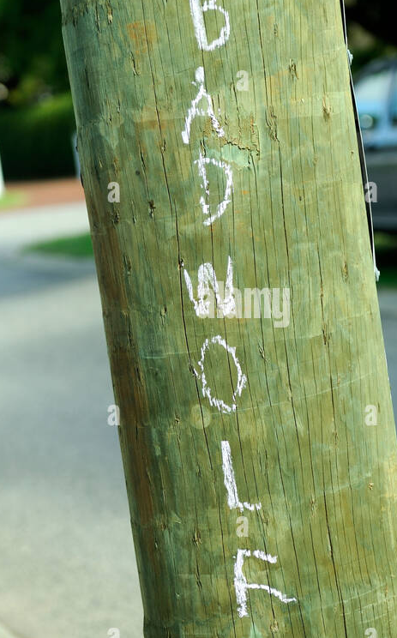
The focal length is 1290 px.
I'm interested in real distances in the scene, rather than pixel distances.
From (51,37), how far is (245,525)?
15.2 meters

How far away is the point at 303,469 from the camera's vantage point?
1922 mm

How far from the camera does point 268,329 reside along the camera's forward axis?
74.7 inches

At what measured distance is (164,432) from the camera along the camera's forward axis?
195 centimetres

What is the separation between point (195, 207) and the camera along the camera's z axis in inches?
73.8

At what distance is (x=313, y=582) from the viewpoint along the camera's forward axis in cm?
195

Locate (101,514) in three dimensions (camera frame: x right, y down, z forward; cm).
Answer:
(-50, 101, 672)

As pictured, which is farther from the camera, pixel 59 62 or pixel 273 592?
pixel 59 62

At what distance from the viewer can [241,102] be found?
1.85m

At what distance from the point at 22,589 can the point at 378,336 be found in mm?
4258

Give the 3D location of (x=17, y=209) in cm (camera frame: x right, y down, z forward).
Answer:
(-488, -295, 3520)

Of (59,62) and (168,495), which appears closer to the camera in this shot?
(168,495)

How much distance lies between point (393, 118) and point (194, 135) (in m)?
10.8

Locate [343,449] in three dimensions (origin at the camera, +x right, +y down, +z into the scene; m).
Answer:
(0.22, 0.20, 1.95)

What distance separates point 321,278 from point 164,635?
0.62m

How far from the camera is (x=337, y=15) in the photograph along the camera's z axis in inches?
77.3

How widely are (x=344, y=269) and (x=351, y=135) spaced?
21 cm

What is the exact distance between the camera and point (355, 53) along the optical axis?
2158cm

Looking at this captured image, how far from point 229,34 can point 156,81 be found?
0.12 metres

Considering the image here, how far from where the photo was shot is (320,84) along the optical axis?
6.25 feet
